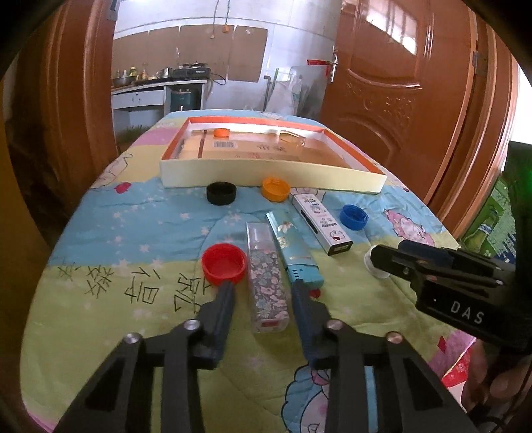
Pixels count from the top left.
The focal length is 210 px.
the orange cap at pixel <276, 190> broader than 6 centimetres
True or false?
false

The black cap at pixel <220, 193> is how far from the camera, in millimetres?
approx. 199 millimetres

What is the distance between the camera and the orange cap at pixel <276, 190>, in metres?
approx. 0.217 metres

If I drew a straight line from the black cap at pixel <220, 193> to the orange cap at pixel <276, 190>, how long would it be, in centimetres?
approx. 6.0 centimetres

